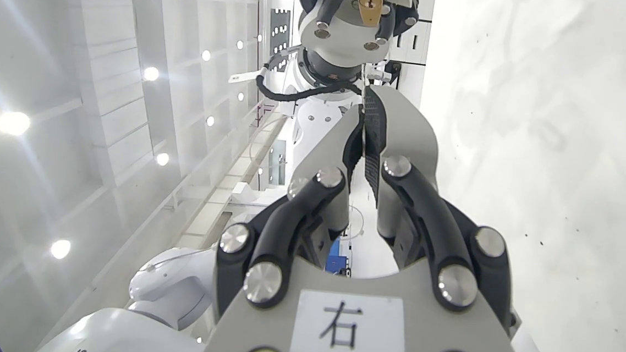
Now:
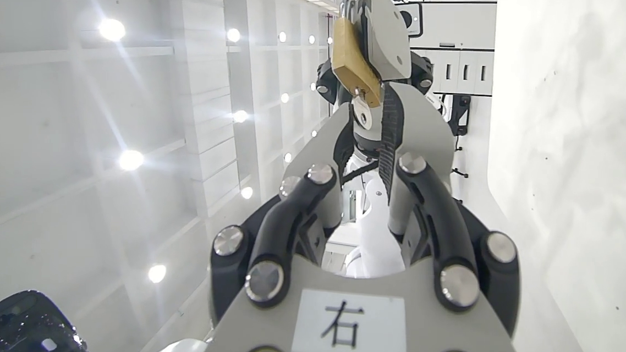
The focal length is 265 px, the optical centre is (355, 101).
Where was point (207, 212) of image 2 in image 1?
[114, 181]
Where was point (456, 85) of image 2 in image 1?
[389, 52]
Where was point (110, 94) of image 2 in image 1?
out of view
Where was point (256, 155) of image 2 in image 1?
[173, 117]
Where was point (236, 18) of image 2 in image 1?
out of view
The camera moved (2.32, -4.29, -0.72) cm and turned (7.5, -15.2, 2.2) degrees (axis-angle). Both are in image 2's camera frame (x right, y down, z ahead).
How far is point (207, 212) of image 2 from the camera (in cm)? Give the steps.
Match in image 1: (114, 181)
Lens distortion: too large to triangulate
Depth ≈ 433.4 cm
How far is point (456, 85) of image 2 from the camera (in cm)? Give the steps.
Match in image 1: (389, 52)
Lens distortion: small
Corrected for the turn = (389, 52) rotated by (-7.5, 15.2, -2.2) degrees = (462, 82)
Parallax in x = 462 − 456 = 6 px, too small to triangulate
Depth ≈ 209.3 cm
